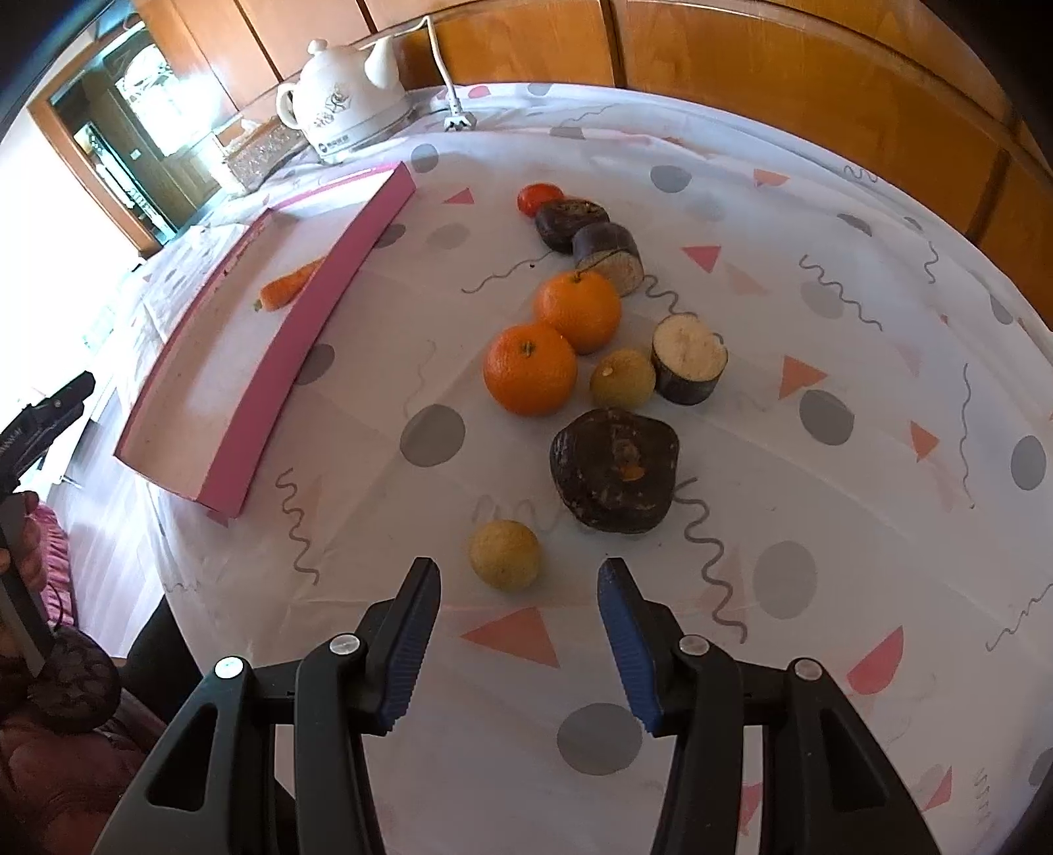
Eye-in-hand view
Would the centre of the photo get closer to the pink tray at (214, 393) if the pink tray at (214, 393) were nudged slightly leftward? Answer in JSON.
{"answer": "no"}
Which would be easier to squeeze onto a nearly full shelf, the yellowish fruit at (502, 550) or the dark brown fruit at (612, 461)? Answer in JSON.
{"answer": "the yellowish fruit"}
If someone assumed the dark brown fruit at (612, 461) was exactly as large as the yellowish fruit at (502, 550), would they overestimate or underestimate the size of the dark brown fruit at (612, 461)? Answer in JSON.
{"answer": "underestimate"}
